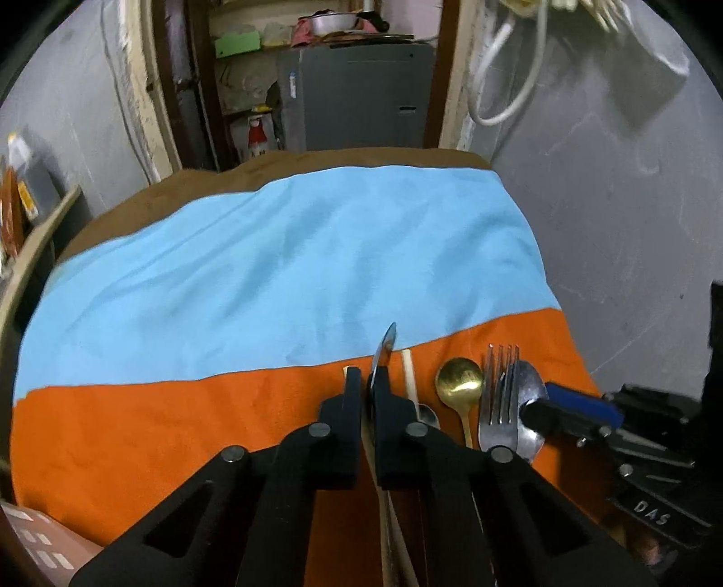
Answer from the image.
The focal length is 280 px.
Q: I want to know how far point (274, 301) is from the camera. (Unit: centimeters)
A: 13.8cm
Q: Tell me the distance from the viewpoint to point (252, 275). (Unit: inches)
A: 5.6in
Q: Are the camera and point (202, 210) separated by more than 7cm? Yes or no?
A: Yes
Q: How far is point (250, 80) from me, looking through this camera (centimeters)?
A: 113.7cm
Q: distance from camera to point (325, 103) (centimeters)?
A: 72.7cm
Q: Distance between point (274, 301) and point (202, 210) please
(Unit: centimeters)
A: 9.8cm
